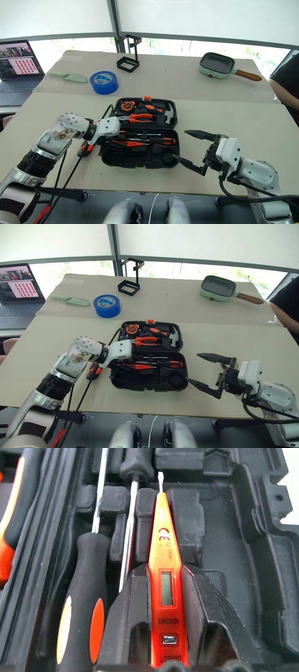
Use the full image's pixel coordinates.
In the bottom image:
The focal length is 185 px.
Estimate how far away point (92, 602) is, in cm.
9.6
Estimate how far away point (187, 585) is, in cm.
8.0
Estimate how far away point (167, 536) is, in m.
0.10
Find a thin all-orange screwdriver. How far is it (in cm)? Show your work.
Location: (164, 540)
Edge pixels: (148, 570), (181, 568)
Apparent size = √((181 − 148)² + (570 − 568)²) = 33 px
Actual size ≈ 1.6 cm
Distance = focal length × actual size ÷ apparent size = 185 × 1.6 ÷ 33 = 9.0 cm
